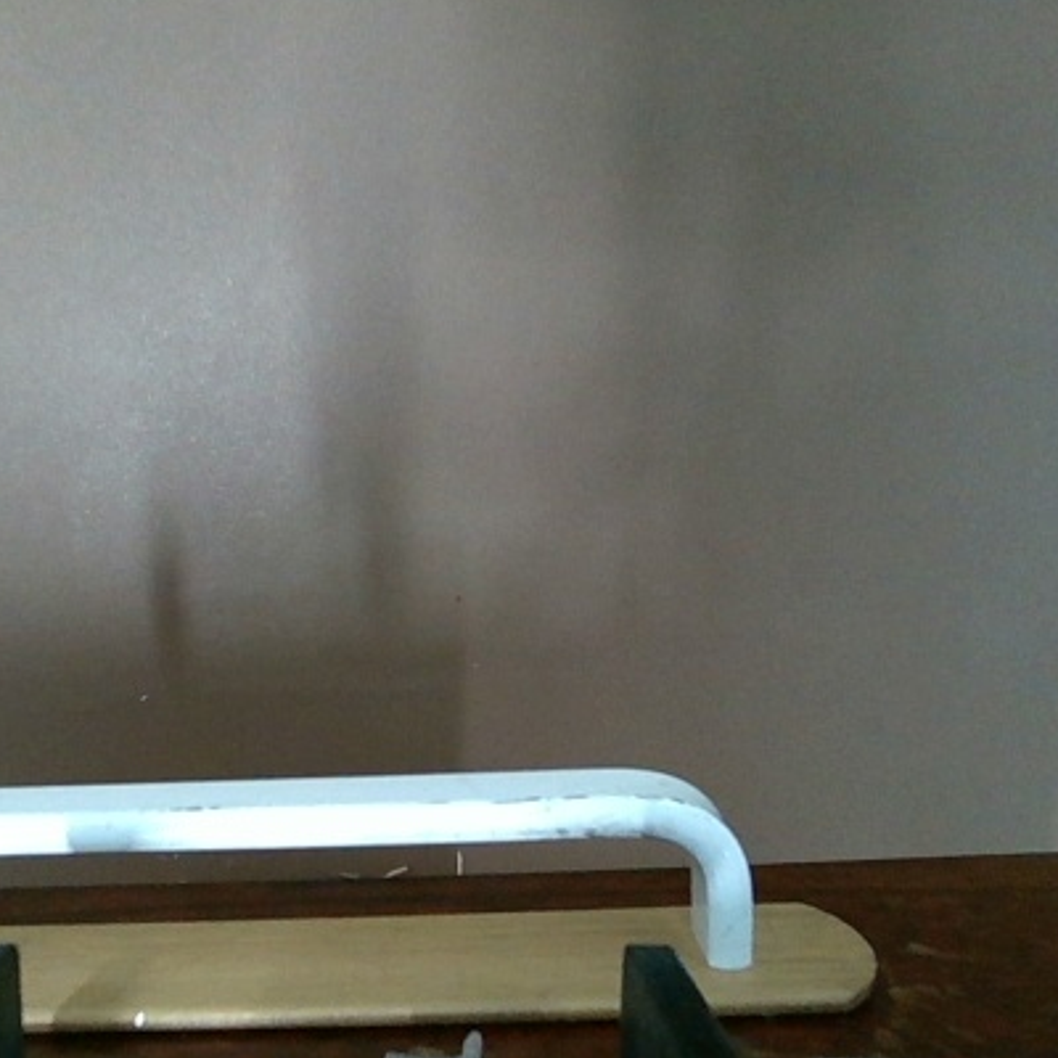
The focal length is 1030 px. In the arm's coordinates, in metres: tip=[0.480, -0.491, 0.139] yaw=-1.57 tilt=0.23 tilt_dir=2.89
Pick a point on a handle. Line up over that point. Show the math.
Handle: at (249, 826)
Spot straight below the gripper: (380, 645)
Error right in the image ≈ -0.012 m
Error up in the image ≈ 0.021 m (measured in the arm's xy plane; from this camera angle, the point appears below the landing spot)
Image right, in the arm's axes = (cos(yaw), sin(yaw)) = (cos(-1.57), sin(-1.57)) = (0.001, -1.000)
Image up, in the arm's axes = (-sin(yaw), cos(yaw)) = (1.000, 0.001)
Move = error right × image right + error up × image up = -0.012 × (0.001, -1.000) + 0.021 × (1.000, 0.001) = (0.021, 0.012) m
Goal = tip + move = (0.480, -0.491) + (0.021, 0.012) = (0.501, -0.479) m
Length of the move = √(0.021² + 0.012²) = 0.024 m
Already lined up (within 0.02 m)? 0.024 ≥ 0.02, so no
